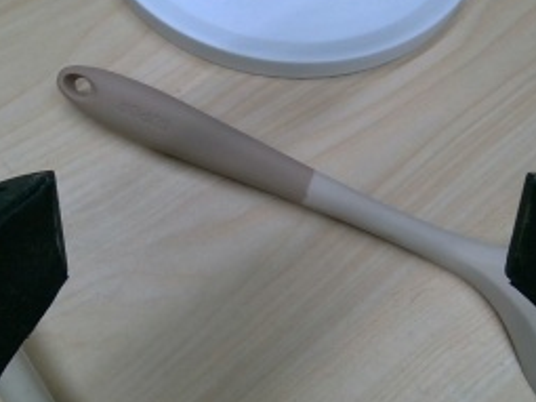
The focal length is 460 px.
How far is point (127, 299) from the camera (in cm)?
17.8
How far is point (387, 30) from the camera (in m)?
0.217
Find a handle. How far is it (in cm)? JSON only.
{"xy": [143, 114], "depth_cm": 18.9}
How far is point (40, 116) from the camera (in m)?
0.205
